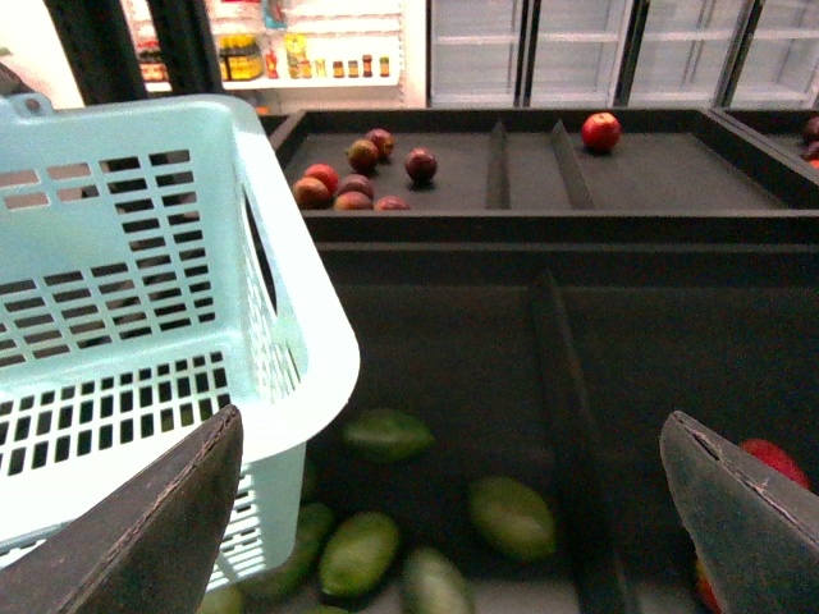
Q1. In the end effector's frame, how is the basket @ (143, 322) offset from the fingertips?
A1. 8.6 inches to the left, 5.4 inches down, 10.5 inches forward

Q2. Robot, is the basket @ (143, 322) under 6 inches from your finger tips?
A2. no

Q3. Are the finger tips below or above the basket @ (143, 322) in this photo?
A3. below

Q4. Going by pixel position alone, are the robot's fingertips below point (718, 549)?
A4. no

